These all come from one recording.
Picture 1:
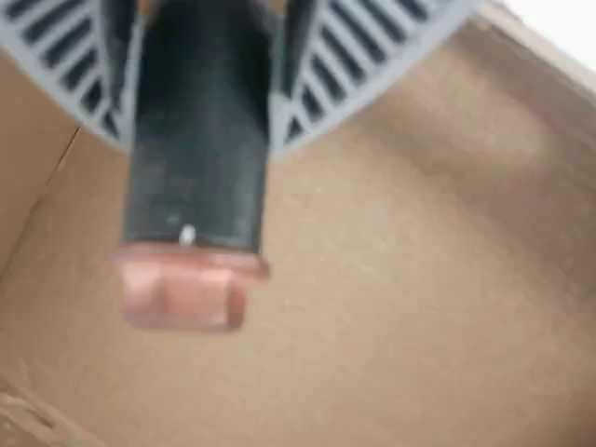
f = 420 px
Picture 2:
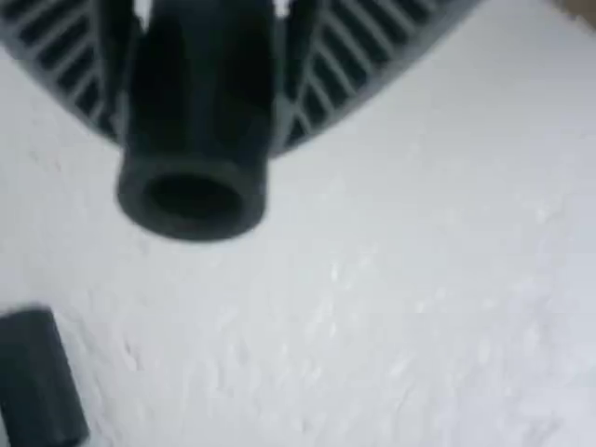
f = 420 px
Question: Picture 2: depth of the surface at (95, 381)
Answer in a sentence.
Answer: The surface at (95, 381) is at a depth of 0.275 metres.

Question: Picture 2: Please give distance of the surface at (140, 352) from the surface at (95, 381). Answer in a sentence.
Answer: Measured point to point, the surface at (140, 352) and the surface at (95, 381) are 0.037 metres apart.

